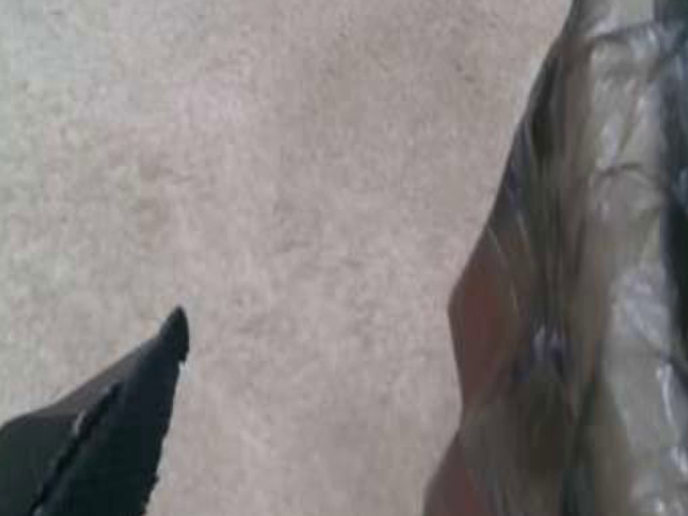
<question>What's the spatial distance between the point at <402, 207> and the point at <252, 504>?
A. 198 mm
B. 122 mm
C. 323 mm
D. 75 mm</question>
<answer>B</answer>
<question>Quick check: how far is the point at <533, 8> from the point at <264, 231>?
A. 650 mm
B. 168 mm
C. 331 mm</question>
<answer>B</answer>
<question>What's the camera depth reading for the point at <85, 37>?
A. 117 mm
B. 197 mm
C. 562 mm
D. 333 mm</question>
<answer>D</answer>
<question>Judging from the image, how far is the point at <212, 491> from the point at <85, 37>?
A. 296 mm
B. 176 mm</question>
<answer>B</answer>
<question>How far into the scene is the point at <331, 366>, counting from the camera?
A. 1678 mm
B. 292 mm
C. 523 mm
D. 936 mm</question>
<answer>B</answer>
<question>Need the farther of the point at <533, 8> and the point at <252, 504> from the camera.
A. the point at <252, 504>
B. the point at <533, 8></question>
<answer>B</answer>
